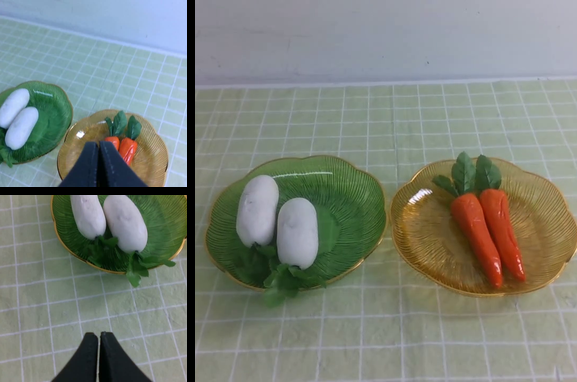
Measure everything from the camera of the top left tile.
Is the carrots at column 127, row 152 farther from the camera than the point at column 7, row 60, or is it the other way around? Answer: The point at column 7, row 60.
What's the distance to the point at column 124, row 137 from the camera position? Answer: 60.3 cm.
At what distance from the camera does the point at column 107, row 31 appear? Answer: 81.2 cm.
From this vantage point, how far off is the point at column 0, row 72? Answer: 85.8 cm.
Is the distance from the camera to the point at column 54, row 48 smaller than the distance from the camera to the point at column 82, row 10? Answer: No.
